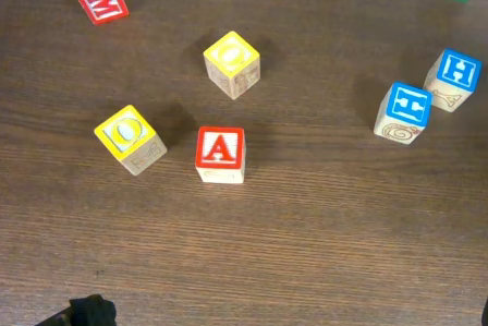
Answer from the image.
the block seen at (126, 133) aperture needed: 4.1 cm
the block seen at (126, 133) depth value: 23.5 cm
